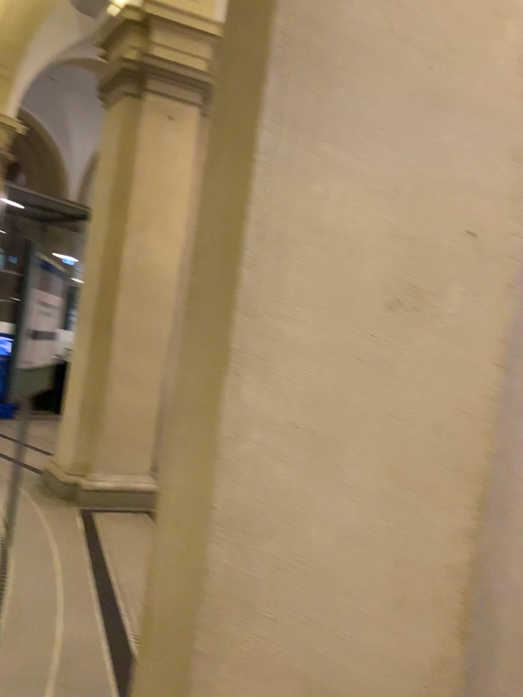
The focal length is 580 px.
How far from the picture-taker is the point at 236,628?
46.5 inches

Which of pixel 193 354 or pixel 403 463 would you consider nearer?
pixel 403 463

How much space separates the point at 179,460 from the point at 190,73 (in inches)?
37.9

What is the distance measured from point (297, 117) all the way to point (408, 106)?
22 cm

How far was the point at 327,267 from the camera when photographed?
1180 millimetres

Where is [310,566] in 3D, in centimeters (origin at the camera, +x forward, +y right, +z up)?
(116, 10, -44)

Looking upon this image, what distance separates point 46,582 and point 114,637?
2.57 ft

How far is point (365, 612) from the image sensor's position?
1147mm

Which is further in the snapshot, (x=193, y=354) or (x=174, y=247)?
(x=174, y=247)

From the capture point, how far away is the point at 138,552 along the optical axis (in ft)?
13.9

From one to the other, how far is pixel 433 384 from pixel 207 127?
84 centimetres

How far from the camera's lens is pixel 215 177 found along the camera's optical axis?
1430 millimetres

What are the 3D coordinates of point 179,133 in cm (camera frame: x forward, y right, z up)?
(150, -21, 55)

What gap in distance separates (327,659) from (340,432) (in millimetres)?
448

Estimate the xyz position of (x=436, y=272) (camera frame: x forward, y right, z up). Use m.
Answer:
(1.15, 0.34, 0.15)

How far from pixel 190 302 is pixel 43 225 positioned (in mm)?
412

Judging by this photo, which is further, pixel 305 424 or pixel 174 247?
pixel 174 247

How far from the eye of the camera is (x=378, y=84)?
1.18m

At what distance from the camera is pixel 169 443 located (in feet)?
4.75

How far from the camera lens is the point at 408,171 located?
3.81 feet

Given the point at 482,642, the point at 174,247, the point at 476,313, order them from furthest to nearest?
the point at 174,247, the point at 482,642, the point at 476,313

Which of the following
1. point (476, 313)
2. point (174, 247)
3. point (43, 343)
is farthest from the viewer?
point (174, 247)

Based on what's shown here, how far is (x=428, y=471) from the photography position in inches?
44.8
